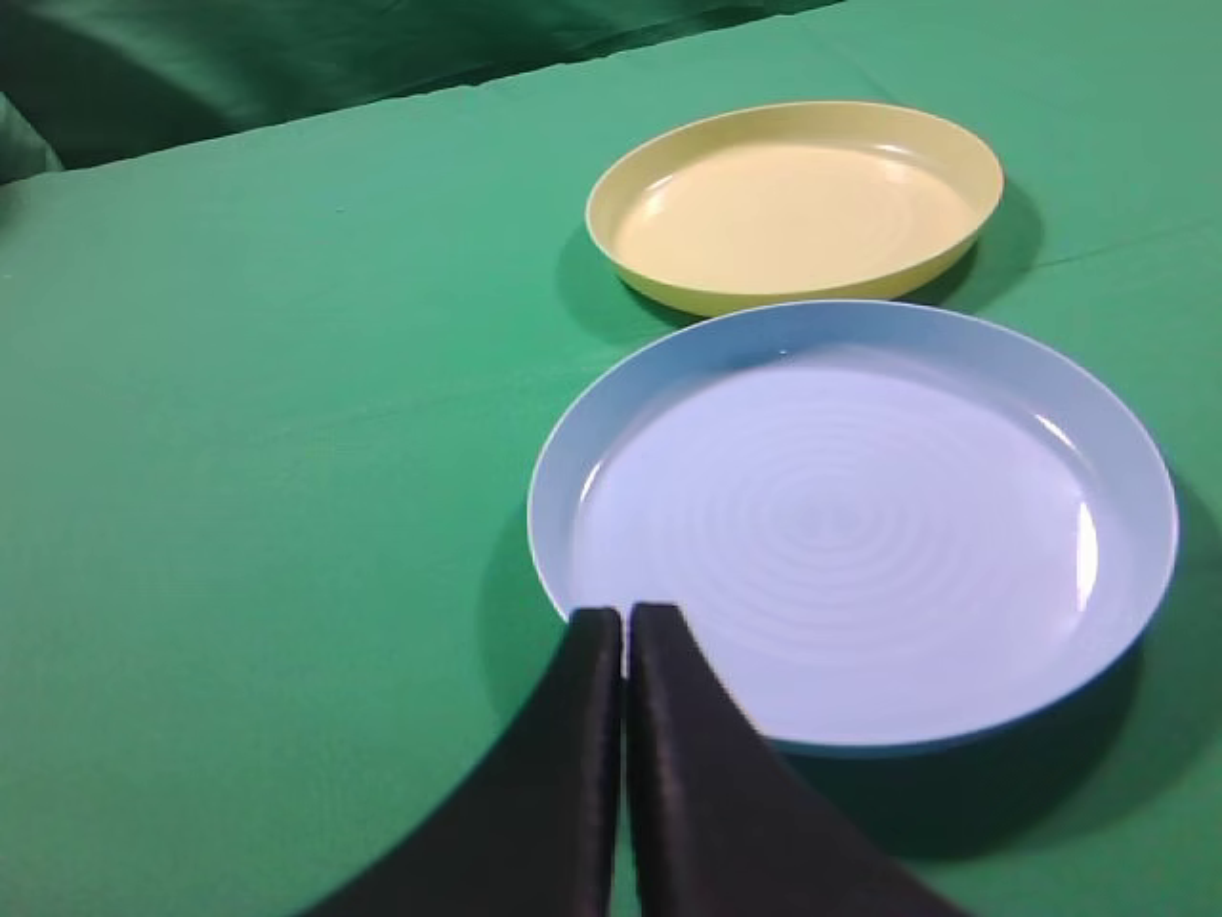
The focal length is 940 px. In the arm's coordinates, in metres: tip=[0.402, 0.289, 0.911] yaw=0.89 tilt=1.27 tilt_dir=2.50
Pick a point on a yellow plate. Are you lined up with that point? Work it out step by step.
Yellow plate: at (797, 203)
Spot straight below the gripper: below the picture
Error right in the picture ≈ 0.078 m
Error up in the picture ≈ 0.382 m
Picture right, in the arm's axes = (cos(yaw), sin(yaw)) = (cos(0.89), sin(0.89)) = (0.629, 0.777)
Picture up, in the arm's axes = (-sin(yaw), cos(yaw)) = (-0.777, 0.629)
Move = error right × picture right + error up × picture up = 0.078 × (0.629, 0.777) + 0.382 × (-0.777, 0.629) = (-0.248, 0.301) m
Goal = tip + move = (0.402, 0.289) + (-0.248, 0.301) = (0.154, 0.590) m
Distance to move = √((-0.248)² + 0.301²) = 0.390 m
Lined up (within 0.02 m)? 0.390 ≥ 0.02, so no
